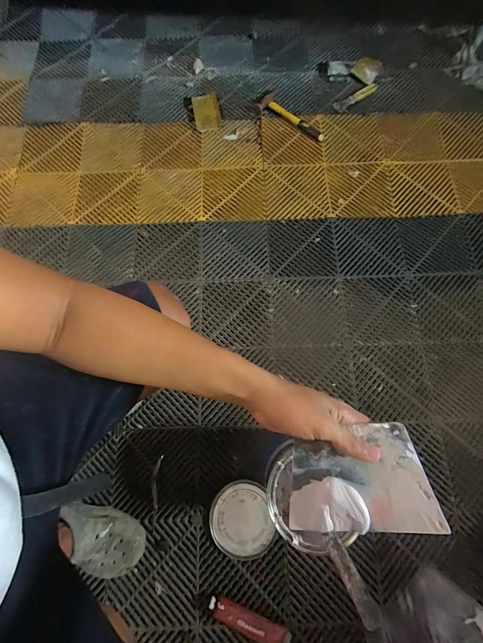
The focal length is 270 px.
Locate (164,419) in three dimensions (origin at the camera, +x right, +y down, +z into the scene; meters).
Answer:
(-0.196, 0.251, 0.689)

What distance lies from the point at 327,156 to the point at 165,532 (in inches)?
45.67

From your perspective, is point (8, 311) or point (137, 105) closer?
point (8, 311)

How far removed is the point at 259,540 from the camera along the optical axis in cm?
59.8

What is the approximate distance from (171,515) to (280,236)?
790 mm

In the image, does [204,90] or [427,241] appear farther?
[204,90]

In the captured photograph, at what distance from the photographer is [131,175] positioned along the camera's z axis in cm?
87.1

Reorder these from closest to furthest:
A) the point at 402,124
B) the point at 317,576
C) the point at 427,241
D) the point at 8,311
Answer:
1. the point at 8,311
2. the point at 317,576
3. the point at 427,241
4. the point at 402,124

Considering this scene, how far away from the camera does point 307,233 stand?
2.678 ft

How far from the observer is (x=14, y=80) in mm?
957

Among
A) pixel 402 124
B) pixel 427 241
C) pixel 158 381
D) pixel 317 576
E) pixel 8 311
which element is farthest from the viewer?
pixel 402 124

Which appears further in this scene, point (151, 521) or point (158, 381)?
point (151, 521)

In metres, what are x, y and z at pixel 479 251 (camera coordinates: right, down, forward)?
(0.695, -0.205, 0.786)

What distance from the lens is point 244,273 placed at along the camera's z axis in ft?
2.573

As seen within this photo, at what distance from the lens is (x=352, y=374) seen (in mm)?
706

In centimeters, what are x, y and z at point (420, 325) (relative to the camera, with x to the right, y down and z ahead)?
(49.4, 1.1, 74.3)

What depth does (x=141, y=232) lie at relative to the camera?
82.1cm

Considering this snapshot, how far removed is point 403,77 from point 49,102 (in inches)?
48.64

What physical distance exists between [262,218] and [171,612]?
1015mm

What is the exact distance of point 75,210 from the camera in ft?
2.766

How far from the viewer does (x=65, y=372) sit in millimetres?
341

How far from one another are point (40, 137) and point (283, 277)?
944 millimetres

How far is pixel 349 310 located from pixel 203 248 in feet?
1.502
